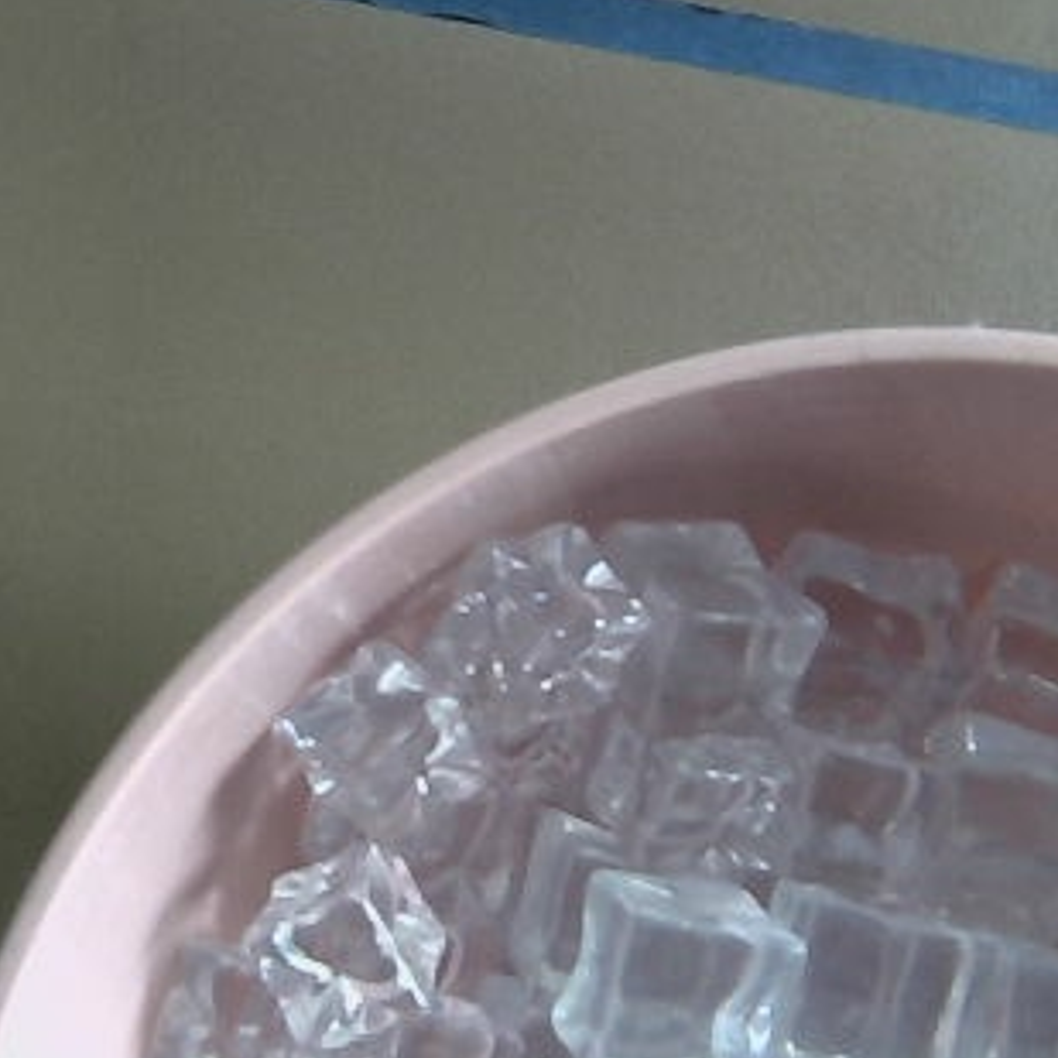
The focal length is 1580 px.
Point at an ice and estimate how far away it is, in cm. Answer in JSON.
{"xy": [679, 987], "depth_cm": 20.1}
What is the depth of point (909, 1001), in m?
0.201
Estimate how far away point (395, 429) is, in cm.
25.7
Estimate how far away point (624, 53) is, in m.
0.259
